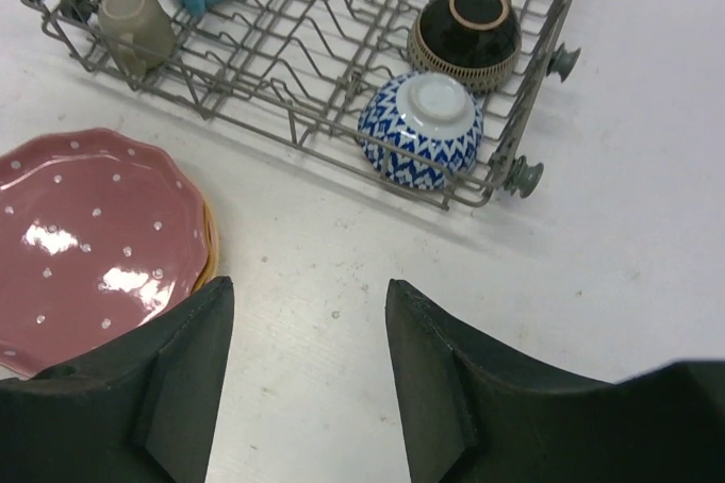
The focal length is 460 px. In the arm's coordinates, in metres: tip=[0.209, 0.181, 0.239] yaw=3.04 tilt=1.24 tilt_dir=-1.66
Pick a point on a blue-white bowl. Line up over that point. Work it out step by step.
Blue-white bowl: at (422, 115)
Going straight down, the gripper lands at: (318, 357)
Gap right in the image ≈ 0.086 m
Gap up in the image ≈ 0.186 m
Image right, in the arm's axes = (cos(yaw), sin(yaw)) = (cos(3.04), sin(3.04)) = (-0.995, 0.101)
Image up, in the arm's axes = (-sin(yaw), cos(yaw)) = (-0.101, -0.995)
Move = gap right × image right + gap up × image up = 0.086 × (-0.995, 0.101) + 0.186 × (-0.101, -0.995) = (-0.104, -0.176) m
Target = tip + move = (0.209, 0.181) + (-0.104, -0.176) = (0.105, 0.005) m
Distance to move = √((-0.104)² + (-0.176)²) = 0.204 m
Already lined up (within 0.02 m)? 0.204 ≥ 0.02, so no
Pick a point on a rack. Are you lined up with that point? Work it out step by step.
Rack: at (278, 67)
Going straight down, the gripper lands at: (318, 357)
Gap right in the image ≈ -0.042 m
Gap up in the image ≈ 0.293 m
Image right, in the arm's axes = (cos(yaw), sin(yaw)) = (cos(3.04), sin(3.04)) = (-0.995, 0.101)
Image up, in the arm's axes = (-sin(yaw), cos(yaw)) = (-0.101, -0.995)
Move = gap right × image right + gap up × image up = -0.042 × (-0.995, 0.101) + 0.293 × (-0.101, -0.995) = (0.012, -0.296) m
Target = tip + move = (0.209, 0.181) + (0.012, -0.296) = (0.221, -0.115) m
Distance to move = √(0.012² + (-0.296)²) = 0.296 m
Lined up (within 0.02 m)? 0.296 ≥ 0.02, so no
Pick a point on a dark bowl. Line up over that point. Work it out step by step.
Dark bowl: at (465, 31)
Going straight down, the gripper lands at: (318, 357)
Gap right in the image ≈ 0.134 m
Gap up in the image ≈ 0.279 m
Image right, in the arm's axes = (cos(yaw), sin(yaw)) = (cos(3.04), sin(3.04)) = (-0.995, 0.101)
Image up, in the arm's axes = (-sin(yaw), cos(yaw)) = (-0.101, -0.995)
Move = gap right × image right + gap up × image up = 0.134 × (-0.995, 0.101) + 0.279 × (-0.101, -0.995) = (-0.162, -0.264) m
Target = tip + move = (0.209, 0.181) + (-0.162, -0.264) = (0.047, -0.083) m
Distance to move = √((-0.162)² + (-0.264)²) = 0.310 m
Already lined up (within 0.02 m)? 0.310 ≥ 0.02, so no
